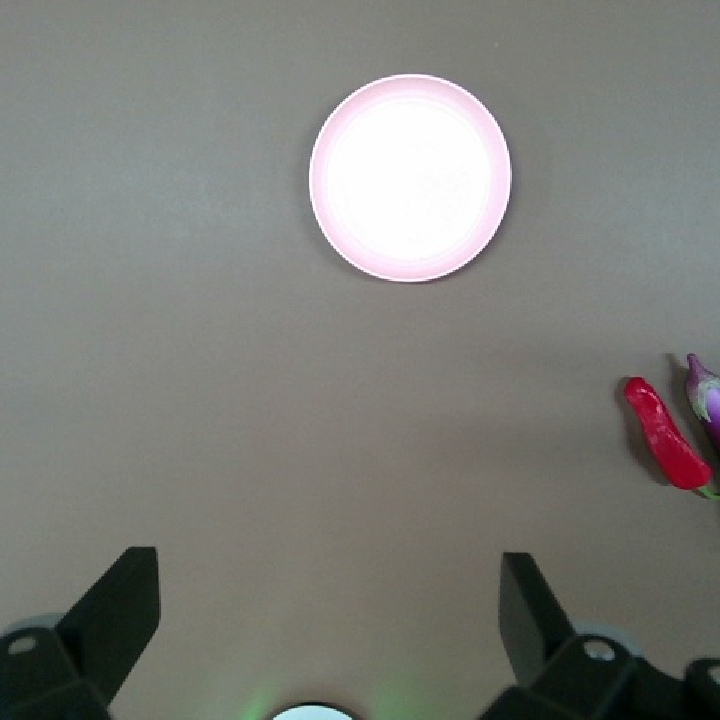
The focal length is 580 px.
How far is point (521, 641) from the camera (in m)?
0.13
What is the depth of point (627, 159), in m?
0.58
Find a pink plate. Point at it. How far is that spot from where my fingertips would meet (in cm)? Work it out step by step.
Where the fingertips would meet: pixel (329, 586), depth ≈ 16.4 cm
Pink plate: pixel (410, 177), depth ≈ 58.6 cm
Ahead = object depth − fingertip depth = 58.6 − 16.4 = 42.2 cm
Right of the fingertips ≈ 5.5 cm
Down from the fingertips ≈ -25.3 cm
Distance = √(ahead² + right² + down²) = √(42.2² + 5.5² + (-25.3)²) = 49.5 cm
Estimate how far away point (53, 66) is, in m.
0.59
